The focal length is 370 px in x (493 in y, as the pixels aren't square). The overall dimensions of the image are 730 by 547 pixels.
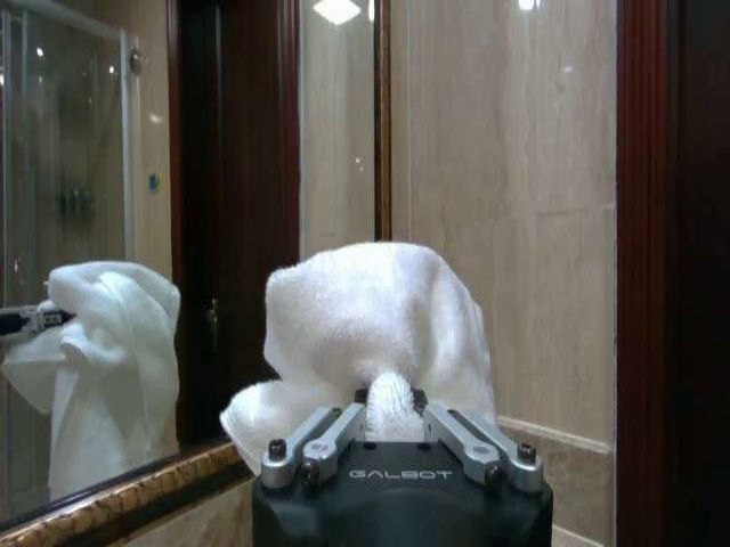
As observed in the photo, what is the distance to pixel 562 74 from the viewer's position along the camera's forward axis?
0.626 metres

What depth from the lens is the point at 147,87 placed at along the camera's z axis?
166.2 centimetres

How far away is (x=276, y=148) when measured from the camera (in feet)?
4.061

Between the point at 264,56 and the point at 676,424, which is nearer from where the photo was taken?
the point at 676,424

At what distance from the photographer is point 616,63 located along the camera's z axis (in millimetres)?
548

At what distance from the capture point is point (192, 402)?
1.433 m

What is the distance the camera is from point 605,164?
587 millimetres

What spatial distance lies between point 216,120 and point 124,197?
0.681 meters

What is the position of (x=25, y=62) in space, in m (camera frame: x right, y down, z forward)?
(-1.427, -0.680, 1.547)

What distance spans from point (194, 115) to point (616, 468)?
5.141ft

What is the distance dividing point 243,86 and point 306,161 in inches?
20.50

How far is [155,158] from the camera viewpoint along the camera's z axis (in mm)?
1617

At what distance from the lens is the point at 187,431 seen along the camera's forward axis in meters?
1.426

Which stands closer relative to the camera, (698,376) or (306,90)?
(698,376)

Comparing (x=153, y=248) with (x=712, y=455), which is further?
(x=153, y=248)

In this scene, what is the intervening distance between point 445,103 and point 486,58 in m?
0.099

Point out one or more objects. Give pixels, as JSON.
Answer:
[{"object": "towel", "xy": [365, 313]}]

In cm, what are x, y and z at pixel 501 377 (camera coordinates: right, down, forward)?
(24.8, 13.8, 68.9)
